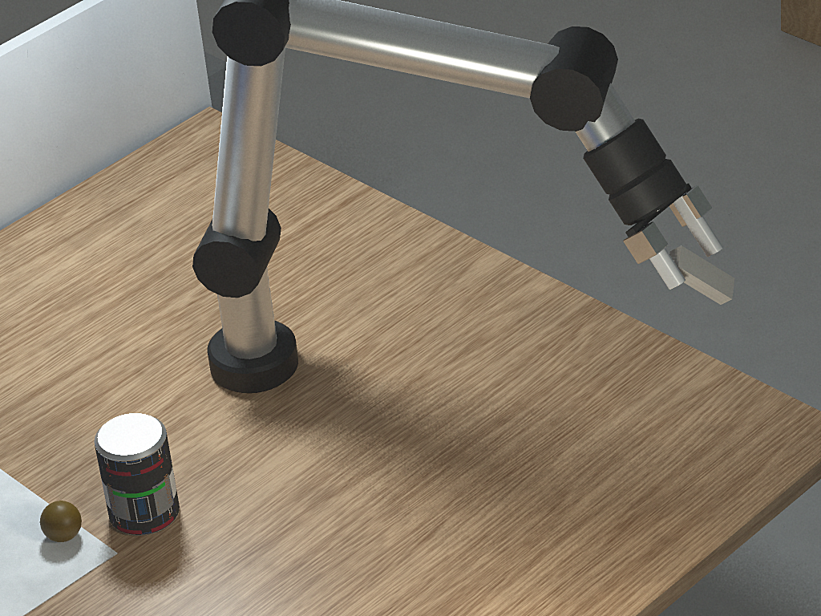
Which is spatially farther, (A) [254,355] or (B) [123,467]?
(A) [254,355]

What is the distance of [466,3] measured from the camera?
4851 millimetres

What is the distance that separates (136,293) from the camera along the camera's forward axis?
119.44 inches

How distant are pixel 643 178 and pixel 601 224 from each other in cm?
163.5

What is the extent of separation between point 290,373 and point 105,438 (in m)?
0.292

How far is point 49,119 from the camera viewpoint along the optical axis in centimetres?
316.1

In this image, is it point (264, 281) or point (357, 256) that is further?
point (357, 256)

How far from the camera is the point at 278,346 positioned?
2.876 meters

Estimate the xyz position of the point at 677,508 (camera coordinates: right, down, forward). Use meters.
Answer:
(0.273, 0.205, 2.669)

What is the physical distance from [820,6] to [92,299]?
1.967m

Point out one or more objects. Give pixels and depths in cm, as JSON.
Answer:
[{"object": "ball", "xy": [60, 521], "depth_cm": 267.1}, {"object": "block", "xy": [703, 275], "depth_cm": 266.3}]

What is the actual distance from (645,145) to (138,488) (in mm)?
621

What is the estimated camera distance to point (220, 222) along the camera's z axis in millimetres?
2758

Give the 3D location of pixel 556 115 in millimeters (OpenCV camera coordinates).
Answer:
(148, -195, 2638)

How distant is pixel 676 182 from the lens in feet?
8.662

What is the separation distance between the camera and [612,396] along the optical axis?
9.246ft

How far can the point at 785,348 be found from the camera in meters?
3.969

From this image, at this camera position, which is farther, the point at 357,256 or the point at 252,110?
the point at 357,256
